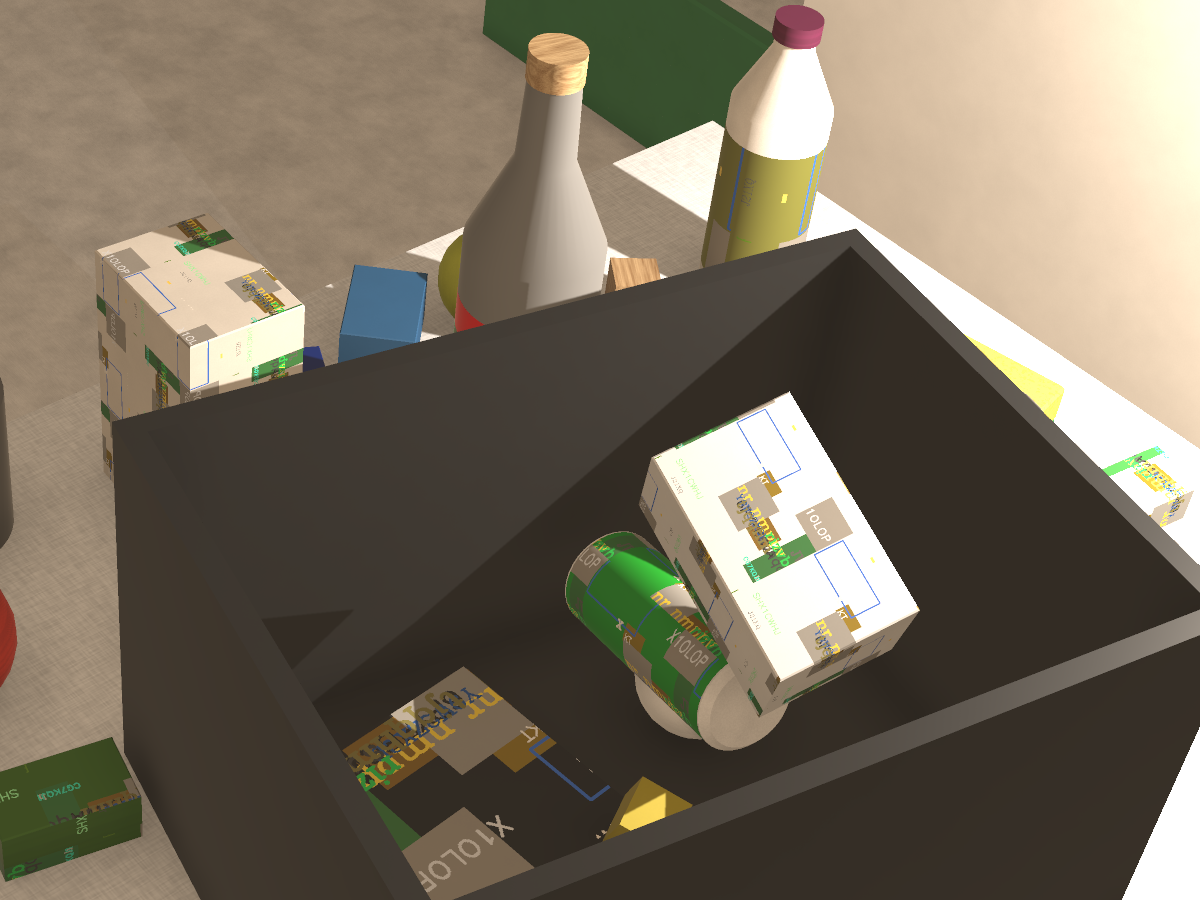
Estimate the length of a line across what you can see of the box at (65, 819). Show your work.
Real size ≈ 4.9 cm
Edges: (46, 758), (78, 857)
Size in the image = √((78 − 46)² + (857 − 758)²) = 104 px
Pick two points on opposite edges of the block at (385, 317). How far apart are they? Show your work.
Real size ≈ 4.8 cm
Edges: (344, 313), (422, 322)
Size in the image = √((422 − 344)² + (322 − 313)²) = 79 px
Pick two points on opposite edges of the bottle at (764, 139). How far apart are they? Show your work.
Real size ≈ 6.4 cm
Edges: (724, 131), (825, 151)
Size in the image = √((825 − 724)² + (151 − 131)²) = 103 px
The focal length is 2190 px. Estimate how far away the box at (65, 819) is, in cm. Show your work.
Distance = focal length × real size ÷ size in the image = 2190 × 4.9 ÷ 104 = 103.2 cm
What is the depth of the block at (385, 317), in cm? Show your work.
Distance = focal length × real size ÷ size in the image = 2190 × 4.8 ÷ 79 = 133.1 cm
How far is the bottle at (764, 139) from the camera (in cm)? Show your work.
Distance = focal length × real size ÷ size in the image = 2190 × 6.4 ÷ 103 = 136.1 cm
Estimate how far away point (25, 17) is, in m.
3.055
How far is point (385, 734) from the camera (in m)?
1.077
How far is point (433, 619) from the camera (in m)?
1.138
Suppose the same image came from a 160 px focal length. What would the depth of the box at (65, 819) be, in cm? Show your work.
Distance = focal length × real size ÷ size in the image = 160 × 4.9 ÷ 104 = 7.5 cm
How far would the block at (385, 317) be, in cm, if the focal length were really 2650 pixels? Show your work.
Distance = focal length × real size ÷ size in the image = 2650 × 4.8 ÷ 79 = 161.0 cm
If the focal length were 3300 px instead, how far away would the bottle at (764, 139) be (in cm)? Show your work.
Distance = focal length × real size ÷ size in the image = 3300 × 6.4 ÷ 103 = 205.0 cm
